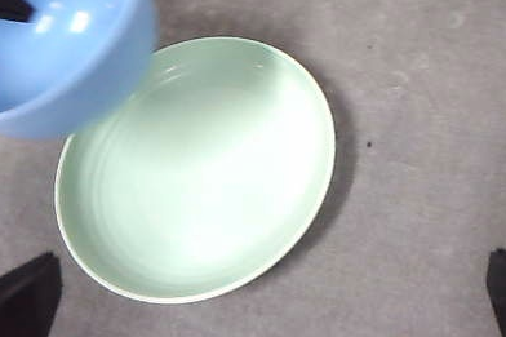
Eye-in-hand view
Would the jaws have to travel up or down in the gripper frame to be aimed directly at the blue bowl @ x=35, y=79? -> Down
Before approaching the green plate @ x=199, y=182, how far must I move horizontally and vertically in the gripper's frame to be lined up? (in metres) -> 0.053 metres to the left; 0.110 metres down
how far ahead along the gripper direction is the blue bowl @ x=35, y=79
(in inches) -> 10.6 inches
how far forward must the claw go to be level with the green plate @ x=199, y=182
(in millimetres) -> 263 millimetres
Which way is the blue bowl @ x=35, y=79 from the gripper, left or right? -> Left
